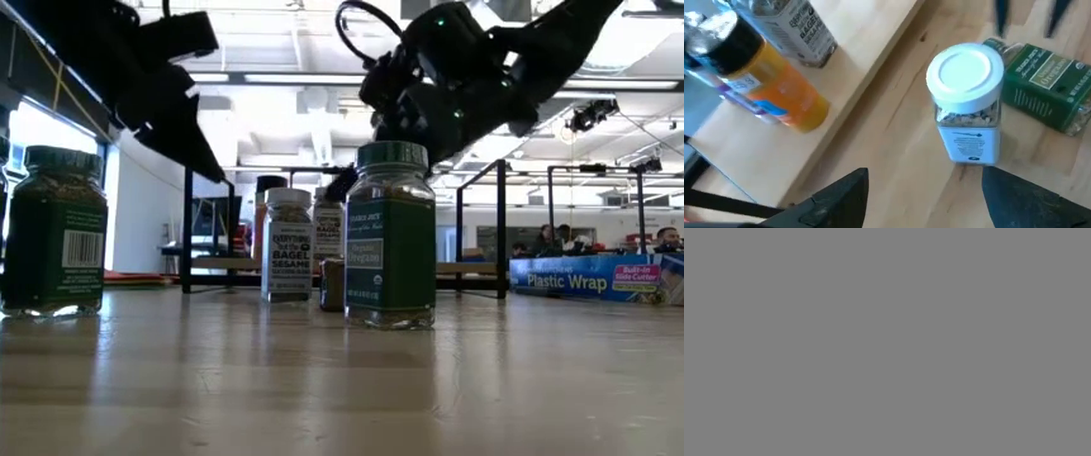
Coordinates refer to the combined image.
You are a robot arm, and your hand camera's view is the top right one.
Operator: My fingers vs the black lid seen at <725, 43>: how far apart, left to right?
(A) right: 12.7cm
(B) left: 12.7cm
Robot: B
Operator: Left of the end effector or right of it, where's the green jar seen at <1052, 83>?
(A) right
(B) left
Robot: A
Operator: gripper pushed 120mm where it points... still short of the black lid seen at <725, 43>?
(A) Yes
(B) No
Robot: B
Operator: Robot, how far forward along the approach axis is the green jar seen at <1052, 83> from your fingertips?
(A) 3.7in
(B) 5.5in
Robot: A
